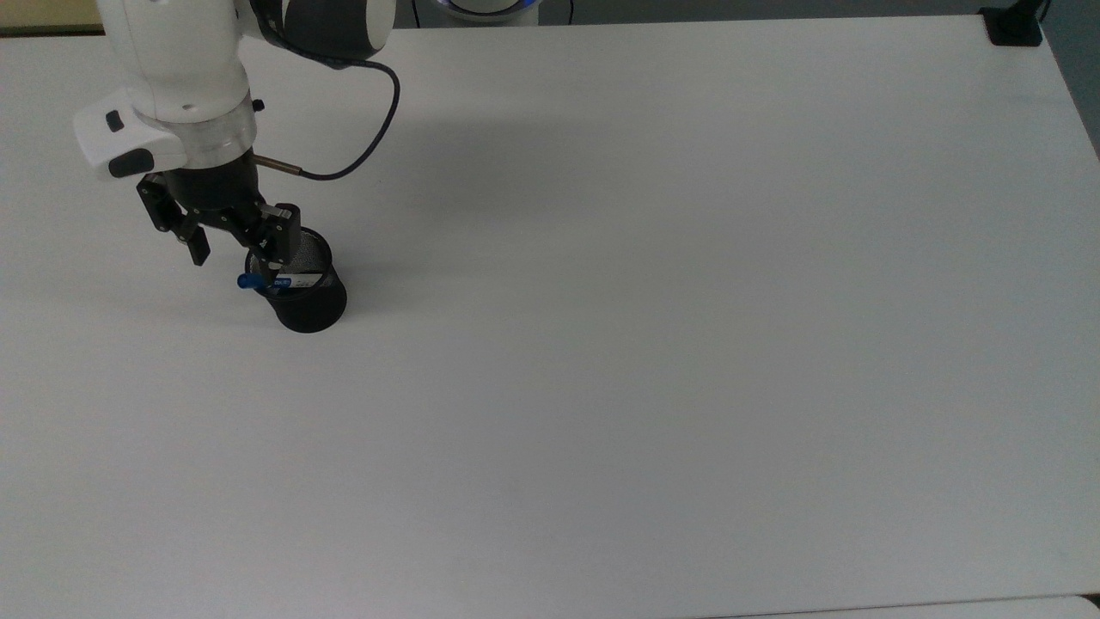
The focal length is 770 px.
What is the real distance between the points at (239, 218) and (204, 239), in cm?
9.5
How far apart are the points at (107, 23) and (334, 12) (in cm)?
14.8
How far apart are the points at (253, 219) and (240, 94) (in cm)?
13.5
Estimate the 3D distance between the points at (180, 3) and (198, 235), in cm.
29.5
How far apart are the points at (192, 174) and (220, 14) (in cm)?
14.5
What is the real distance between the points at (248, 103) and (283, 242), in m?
0.14
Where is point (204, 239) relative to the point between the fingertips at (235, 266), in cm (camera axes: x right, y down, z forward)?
-2.7, -2.6, -1.0
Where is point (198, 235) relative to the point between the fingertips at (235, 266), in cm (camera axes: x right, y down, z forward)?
-2.6, -2.9, -2.5
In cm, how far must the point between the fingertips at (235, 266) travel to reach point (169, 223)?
7.4
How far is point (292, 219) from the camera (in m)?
0.70
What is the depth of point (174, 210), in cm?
73.1
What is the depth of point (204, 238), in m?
0.76
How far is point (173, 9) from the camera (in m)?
0.50
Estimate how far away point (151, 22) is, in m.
0.50
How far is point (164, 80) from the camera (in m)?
0.54
